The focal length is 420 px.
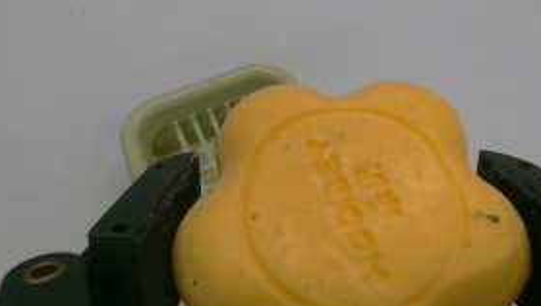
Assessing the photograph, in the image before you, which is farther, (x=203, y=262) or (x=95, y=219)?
(x=95, y=219)

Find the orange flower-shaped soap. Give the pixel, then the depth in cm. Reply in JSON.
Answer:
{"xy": [348, 233], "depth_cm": 6.4}

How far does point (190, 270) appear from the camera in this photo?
0.068 meters

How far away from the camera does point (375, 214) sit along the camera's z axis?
65 mm

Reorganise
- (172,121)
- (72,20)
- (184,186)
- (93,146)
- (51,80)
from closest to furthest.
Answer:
(184,186) → (172,121) → (93,146) → (51,80) → (72,20)

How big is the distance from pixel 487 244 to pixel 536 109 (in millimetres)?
202

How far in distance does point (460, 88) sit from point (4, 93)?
0.258 metres

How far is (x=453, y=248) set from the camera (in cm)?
6.3

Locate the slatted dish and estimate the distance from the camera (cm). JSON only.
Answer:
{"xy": [203, 117], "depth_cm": 20.6}

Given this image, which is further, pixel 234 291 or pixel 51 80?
pixel 51 80

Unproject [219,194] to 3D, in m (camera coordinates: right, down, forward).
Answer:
(-0.009, 0.007, 0.072)

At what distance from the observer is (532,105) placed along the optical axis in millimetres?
227

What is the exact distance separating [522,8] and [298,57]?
15.5cm

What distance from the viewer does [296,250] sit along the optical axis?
0.064 meters

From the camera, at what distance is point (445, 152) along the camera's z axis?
72 mm

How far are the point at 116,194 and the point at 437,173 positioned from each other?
17.5 centimetres

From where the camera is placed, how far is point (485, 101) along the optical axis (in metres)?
0.230

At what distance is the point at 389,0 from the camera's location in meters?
0.272

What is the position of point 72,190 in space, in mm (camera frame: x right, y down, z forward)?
(-97, 18, 211)
